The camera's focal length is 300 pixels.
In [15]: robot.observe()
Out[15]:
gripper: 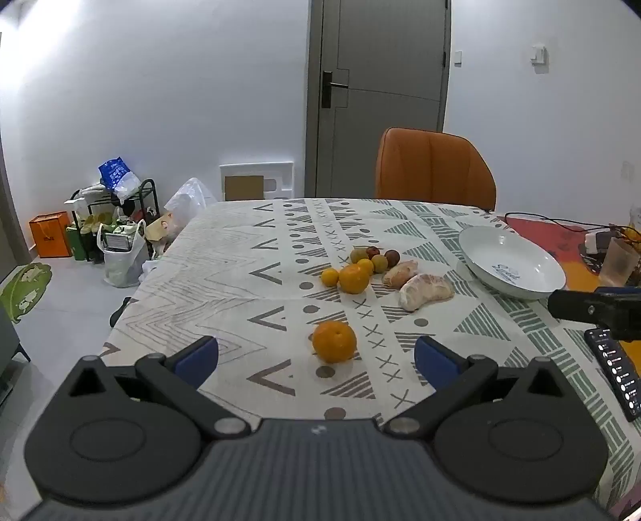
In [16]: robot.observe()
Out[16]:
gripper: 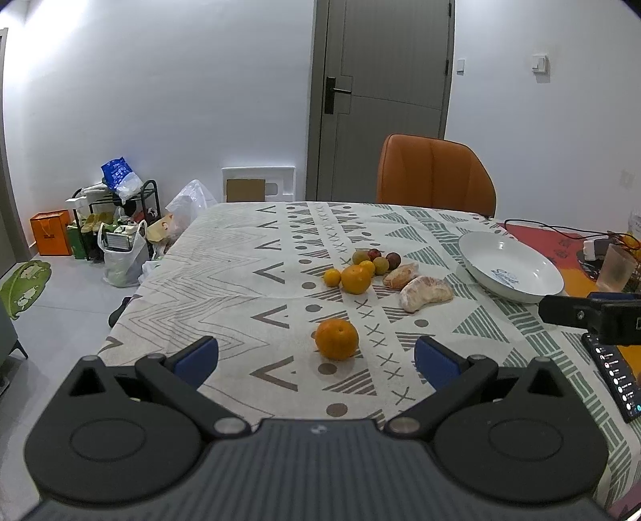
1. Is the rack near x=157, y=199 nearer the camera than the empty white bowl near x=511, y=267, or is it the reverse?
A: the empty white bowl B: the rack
A
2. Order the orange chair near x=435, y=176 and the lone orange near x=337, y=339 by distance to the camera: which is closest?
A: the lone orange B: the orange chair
A
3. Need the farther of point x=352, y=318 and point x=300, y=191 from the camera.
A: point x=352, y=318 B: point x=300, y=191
B
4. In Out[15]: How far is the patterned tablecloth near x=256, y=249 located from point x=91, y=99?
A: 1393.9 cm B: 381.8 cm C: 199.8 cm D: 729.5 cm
C
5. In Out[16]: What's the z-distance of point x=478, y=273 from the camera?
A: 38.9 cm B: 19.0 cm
A
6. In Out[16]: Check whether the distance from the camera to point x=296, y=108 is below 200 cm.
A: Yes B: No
A
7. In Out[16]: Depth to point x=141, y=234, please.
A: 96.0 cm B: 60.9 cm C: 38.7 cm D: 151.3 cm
D
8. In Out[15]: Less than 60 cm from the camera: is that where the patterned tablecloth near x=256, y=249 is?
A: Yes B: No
A
